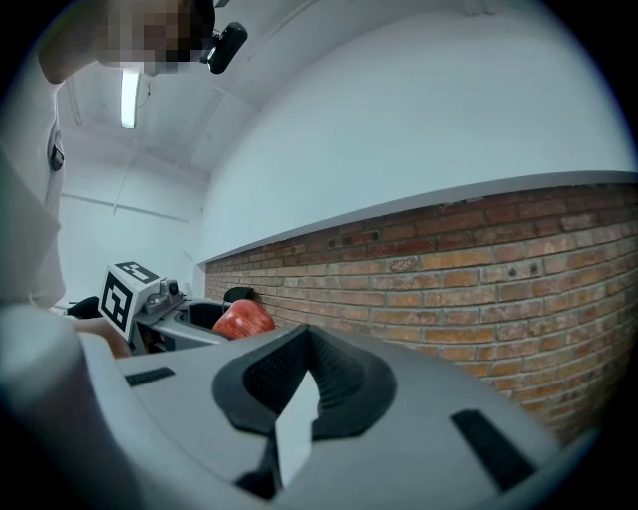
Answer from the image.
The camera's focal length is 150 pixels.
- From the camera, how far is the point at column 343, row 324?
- Around 0.554 m.
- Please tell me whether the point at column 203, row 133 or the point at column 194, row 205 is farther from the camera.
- The point at column 194, row 205.
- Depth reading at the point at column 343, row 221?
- Around 0.532 m.
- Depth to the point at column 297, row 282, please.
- Around 0.739 m.
